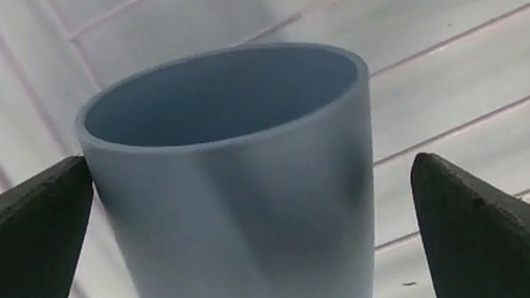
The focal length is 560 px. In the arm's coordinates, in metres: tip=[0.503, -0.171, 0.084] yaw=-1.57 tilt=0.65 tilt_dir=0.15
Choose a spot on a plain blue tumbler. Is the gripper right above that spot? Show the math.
Plain blue tumbler: pixel (239, 227)
Going straight down, the gripper lands at: (249, 168)
Offset right in the picture ≈ 0.002 m
Offset up in the picture ≈ 0.000 m
Picture right, in the arm's axes = (cos(yaw), sin(yaw)) = (cos(-1.57), sin(-1.57)) = (0.001, -1.000)
Picture up, in the arm's axes = (-sin(yaw), cos(yaw)) = (1.000, 0.001)
Move = offset right × picture right + offset up × picture up = 0.002 × (0.001, -1.000) + 0.000 × (1.000, 0.001) = (0.000, -0.002) m
Goal = tip + move = (0.503, -0.171) + (0.000, -0.002) = (0.503, -0.173) m
Distance to move = √(0.000² + (-0.002)²) = 0.002 m
Lined up (within 0.02 m)? 0.002 < 0.02, so yes
